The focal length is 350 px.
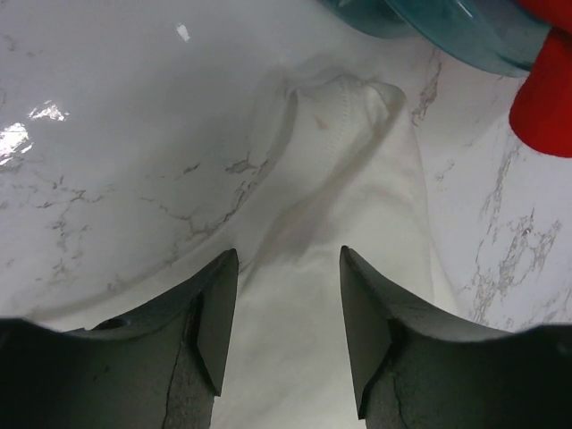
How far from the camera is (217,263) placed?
0.405 ft

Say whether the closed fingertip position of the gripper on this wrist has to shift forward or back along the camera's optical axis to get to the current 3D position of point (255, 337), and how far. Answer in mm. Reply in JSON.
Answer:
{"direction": "forward", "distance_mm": 19}

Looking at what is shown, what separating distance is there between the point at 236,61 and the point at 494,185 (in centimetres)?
19.9

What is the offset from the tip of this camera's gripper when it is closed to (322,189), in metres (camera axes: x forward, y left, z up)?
(0.025, -0.017, 0.032)

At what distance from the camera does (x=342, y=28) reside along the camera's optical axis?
165 mm

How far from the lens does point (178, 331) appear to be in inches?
2.88

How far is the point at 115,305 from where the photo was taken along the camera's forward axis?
5.47 inches

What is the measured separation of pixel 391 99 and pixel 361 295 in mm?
118

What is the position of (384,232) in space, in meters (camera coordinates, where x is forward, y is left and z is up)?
(0.186, -0.050, -0.009)

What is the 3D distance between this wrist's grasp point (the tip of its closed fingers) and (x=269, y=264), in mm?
21

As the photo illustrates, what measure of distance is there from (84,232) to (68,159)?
0.089ft

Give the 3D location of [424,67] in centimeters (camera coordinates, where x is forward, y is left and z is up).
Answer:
(19.5, -7.5, 8.3)

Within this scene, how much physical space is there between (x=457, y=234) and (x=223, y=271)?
0.179 meters

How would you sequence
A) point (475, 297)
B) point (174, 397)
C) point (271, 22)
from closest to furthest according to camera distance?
point (174, 397), point (271, 22), point (475, 297)

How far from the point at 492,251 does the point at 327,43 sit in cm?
19.6

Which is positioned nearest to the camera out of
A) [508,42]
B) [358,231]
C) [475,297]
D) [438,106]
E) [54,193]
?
[508,42]

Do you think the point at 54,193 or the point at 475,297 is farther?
the point at 475,297

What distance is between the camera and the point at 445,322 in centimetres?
7.5

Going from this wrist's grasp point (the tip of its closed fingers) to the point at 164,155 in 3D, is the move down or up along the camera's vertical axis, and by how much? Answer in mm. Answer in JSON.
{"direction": "up", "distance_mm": 42}

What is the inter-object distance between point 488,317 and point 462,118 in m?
0.159

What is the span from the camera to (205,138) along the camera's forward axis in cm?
14.4

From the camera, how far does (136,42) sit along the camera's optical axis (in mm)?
126

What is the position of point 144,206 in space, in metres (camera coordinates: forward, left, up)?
(0.137, 0.058, 0.003)

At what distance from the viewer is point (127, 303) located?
0.141m

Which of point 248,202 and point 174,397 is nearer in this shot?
point 174,397

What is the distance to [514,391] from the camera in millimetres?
38

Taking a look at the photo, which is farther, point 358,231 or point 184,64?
point 358,231
